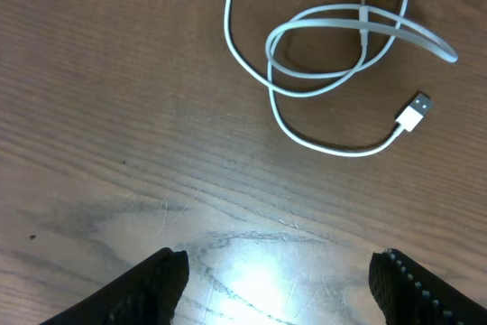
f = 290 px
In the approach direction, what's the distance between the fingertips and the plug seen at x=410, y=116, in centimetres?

Around 13.3 cm.

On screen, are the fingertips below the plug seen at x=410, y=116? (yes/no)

Yes.

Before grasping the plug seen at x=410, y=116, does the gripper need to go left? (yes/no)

No.

